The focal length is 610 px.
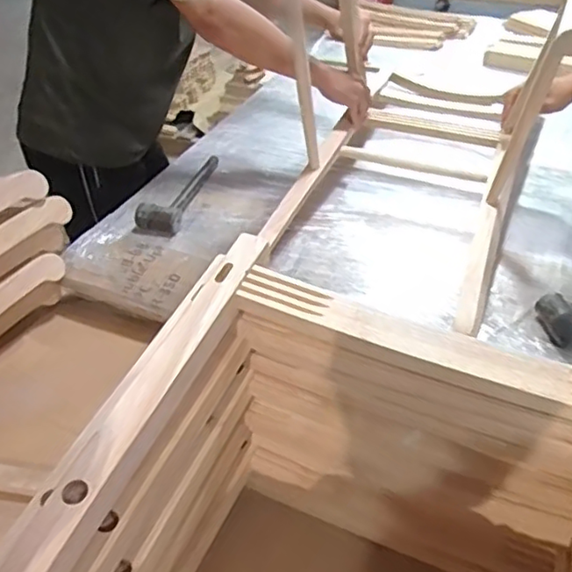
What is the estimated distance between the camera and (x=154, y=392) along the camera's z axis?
1.621 ft

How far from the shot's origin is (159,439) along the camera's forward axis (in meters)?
0.509

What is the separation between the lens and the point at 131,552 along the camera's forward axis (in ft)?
1.680

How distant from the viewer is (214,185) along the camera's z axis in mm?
1289

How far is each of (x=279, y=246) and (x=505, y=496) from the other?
0.618 meters

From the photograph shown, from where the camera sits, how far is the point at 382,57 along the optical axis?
6.448 ft

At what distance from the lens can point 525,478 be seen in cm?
60.1

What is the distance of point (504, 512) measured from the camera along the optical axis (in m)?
0.631

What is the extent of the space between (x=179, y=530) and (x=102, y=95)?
99.3cm

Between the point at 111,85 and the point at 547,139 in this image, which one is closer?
the point at 111,85

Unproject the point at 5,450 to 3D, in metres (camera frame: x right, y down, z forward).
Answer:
(-0.463, 0.271, 1.001)

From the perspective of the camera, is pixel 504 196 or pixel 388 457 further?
pixel 504 196

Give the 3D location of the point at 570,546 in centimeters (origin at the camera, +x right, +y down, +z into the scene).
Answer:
(28.8, 26.3, 61.4)

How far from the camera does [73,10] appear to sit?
118.5cm

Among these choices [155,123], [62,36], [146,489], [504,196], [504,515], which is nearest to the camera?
[146,489]

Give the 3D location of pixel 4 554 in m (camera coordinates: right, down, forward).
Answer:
(-0.192, 0.183, 0.414)

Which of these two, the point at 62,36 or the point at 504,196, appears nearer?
the point at 504,196

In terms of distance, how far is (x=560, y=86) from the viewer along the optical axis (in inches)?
46.38

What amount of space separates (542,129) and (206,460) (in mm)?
1294

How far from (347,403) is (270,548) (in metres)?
0.206

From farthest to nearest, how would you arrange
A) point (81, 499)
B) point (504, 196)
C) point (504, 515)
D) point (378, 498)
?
point (504, 196)
point (378, 498)
point (504, 515)
point (81, 499)

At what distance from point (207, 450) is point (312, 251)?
0.570 m

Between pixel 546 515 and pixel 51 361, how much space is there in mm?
822
